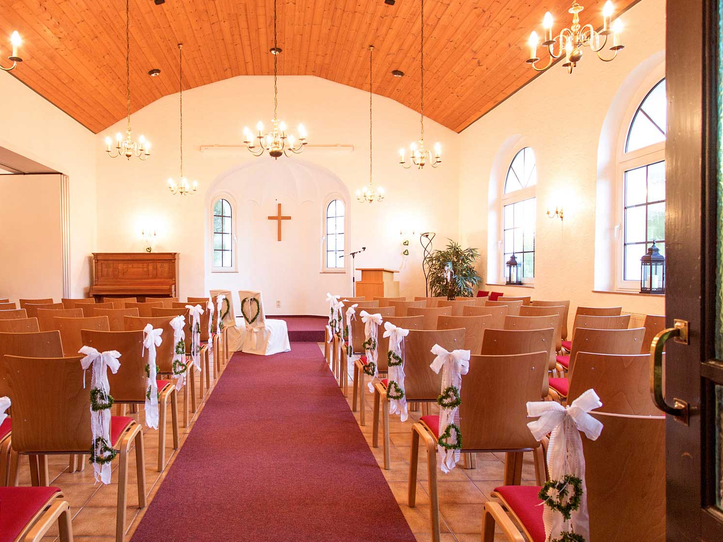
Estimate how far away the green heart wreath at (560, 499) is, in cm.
141.8
